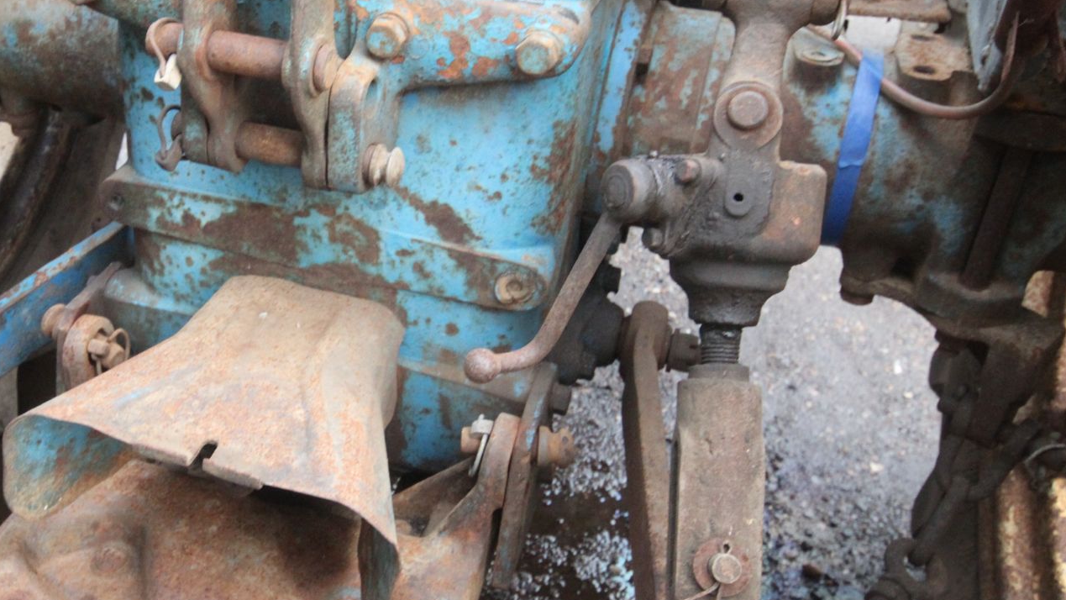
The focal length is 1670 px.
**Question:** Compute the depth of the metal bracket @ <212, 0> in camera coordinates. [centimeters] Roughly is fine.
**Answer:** Roughly 101 centimeters from the viewpoint.

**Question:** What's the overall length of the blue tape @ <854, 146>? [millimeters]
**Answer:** I make the blue tape @ <854, 146> about 136 millimeters.

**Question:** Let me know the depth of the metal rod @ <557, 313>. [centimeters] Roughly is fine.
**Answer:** The depth is 106 centimeters.

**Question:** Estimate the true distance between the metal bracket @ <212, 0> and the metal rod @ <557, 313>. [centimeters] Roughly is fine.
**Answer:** About 29 centimeters.

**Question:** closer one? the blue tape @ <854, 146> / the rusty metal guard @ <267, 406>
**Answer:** It looks like the rusty metal guard is nearer.

